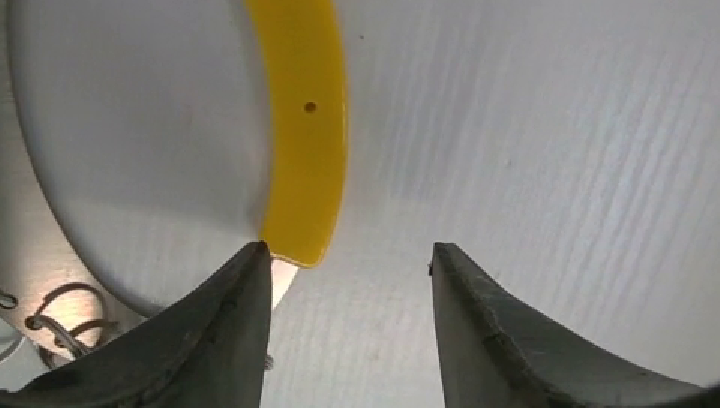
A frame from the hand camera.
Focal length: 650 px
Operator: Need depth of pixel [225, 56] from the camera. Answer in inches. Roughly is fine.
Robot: Roughly 5in.
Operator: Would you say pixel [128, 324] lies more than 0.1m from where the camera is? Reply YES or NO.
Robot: YES
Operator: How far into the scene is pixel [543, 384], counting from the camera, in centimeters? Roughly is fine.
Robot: About 7cm from the camera.
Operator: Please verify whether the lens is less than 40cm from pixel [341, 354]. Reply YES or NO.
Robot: YES
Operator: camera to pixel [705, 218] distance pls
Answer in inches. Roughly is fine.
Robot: Somewhere near 7in.
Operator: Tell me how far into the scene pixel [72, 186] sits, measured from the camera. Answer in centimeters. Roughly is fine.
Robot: I'd estimate 15cm.
